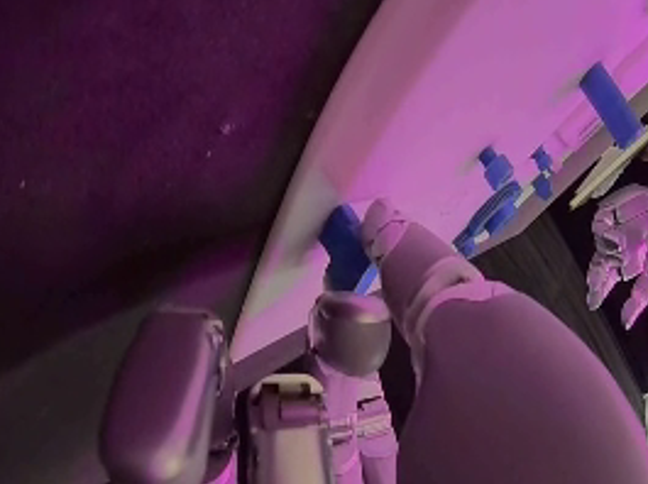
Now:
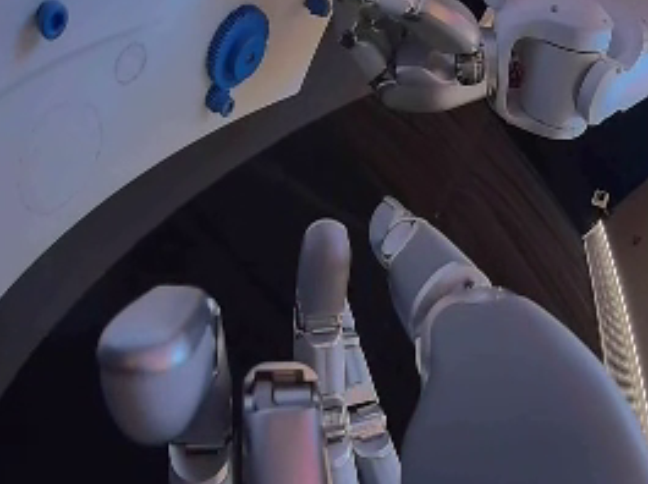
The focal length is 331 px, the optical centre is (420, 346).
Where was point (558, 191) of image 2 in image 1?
[628, 349]
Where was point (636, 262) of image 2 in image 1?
out of view
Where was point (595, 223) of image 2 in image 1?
out of view
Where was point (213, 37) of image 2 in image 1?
[488, 199]
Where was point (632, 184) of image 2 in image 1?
out of view
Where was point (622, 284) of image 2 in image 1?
out of view
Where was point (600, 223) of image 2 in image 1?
out of view
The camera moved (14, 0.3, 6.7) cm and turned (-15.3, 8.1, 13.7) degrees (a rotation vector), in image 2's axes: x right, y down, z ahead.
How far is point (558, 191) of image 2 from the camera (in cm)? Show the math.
Same point in image 1: (628, 349)
Lens distortion: too large to triangulate
Depth by eye ≈ 267.3 cm
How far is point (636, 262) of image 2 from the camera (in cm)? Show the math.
Same point in image 1: out of view, so can't triangulate
Depth by eye ≈ 211.6 cm
